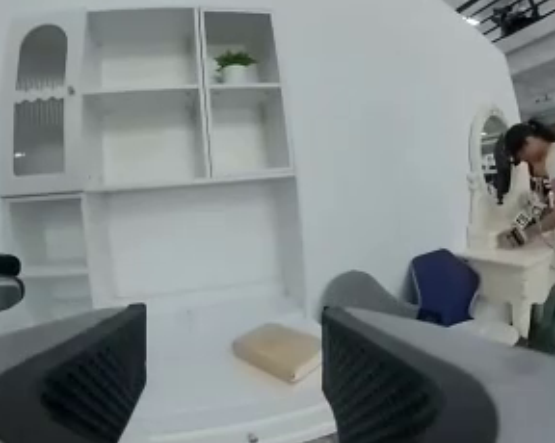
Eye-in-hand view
depth of the surface at <386, 287>
Options: 5 feet | 8 feet
Answer:
5 feet
Give the 3D distance separating the surface at <386, 287> and the surface at <343, 87>.
Options: 2 feet | 3 feet
Answer:
3 feet
Tell me the distance from the viewpoint to the surface at <35, 99>. Answer in feet. Roughly is fine.
Answer:
2 feet
depth from camera for the surface at <315, 247>
Options: 2 feet | 4 feet | 9 feet
Answer:
4 feet
Determine the additional camera distance of the surface at <473, 230> over the surface at <212, 104>.
Options: 4 feet | 2 feet
Answer:
2 feet
How far from the camera would you say the surface at <320, 295> is?
Options: 4 feet | 9 feet
Answer:
4 feet
For this image, determine the depth of the surface at <343, 87>.
Options: 3 feet | 11 feet | 7 feet | 4 feet
Answer:
4 feet
What's the as-the-crow-flies distance from the surface at <35, 99> to the surface at <320, 295>?
Options: 5 feet | 9 feet | 2 feet
Answer:
5 feet
